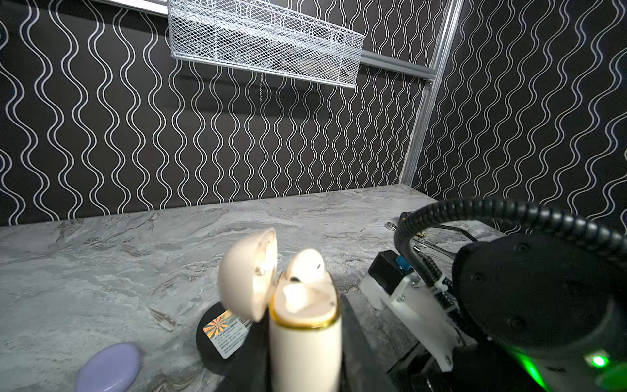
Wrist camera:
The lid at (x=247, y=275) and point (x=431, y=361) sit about 5.8 cm from each other.
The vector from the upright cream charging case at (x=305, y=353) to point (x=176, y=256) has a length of 41.8 cm.
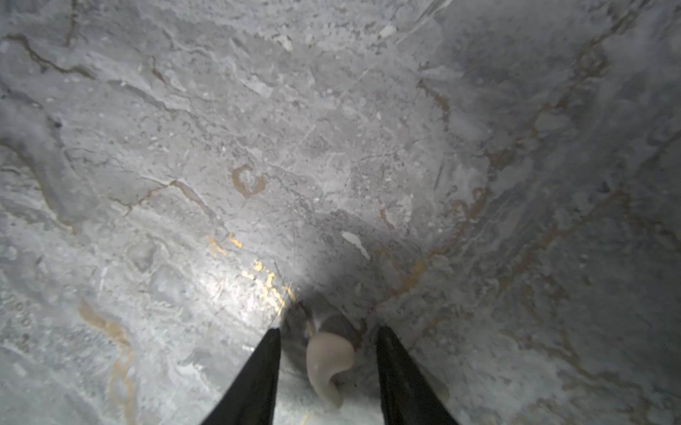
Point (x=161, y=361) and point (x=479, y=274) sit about 14.0 cm from each other.
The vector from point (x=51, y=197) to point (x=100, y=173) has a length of 2.6 cm.
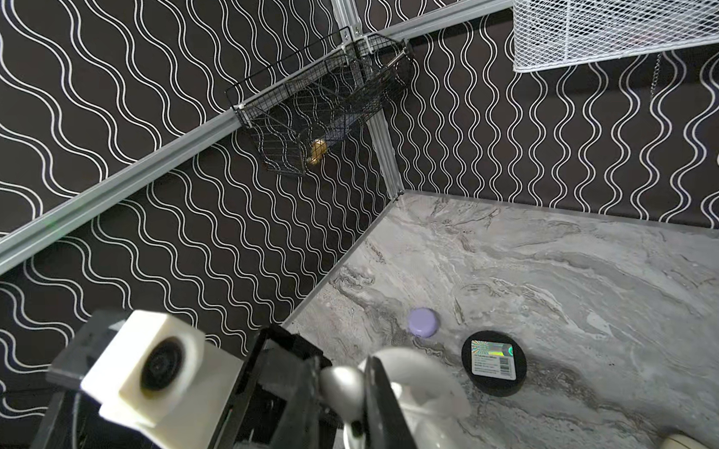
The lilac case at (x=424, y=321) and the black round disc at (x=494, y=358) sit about 11.7 cm from each other.
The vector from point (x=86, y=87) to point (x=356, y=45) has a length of 53.1 cm.
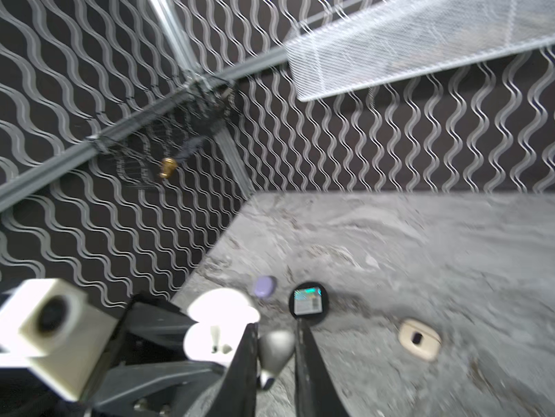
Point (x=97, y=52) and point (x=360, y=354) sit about 78.9 cm from each other.
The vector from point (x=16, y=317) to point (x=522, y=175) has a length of 81.7 cm.
